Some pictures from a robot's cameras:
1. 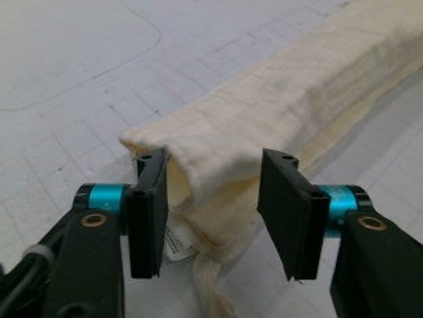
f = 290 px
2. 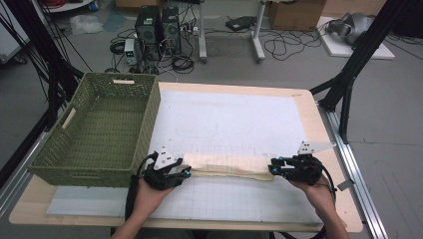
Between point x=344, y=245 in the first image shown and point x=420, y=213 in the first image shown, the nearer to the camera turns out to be point x=344, y=245 in the first image shown.
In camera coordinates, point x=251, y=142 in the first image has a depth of 12.3 cm.
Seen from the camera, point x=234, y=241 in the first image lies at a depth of 12.1 cm.
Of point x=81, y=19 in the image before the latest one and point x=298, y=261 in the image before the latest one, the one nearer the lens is point x=298, y=261 in the image before the latest one.
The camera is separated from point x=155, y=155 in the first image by 9.2 cm.
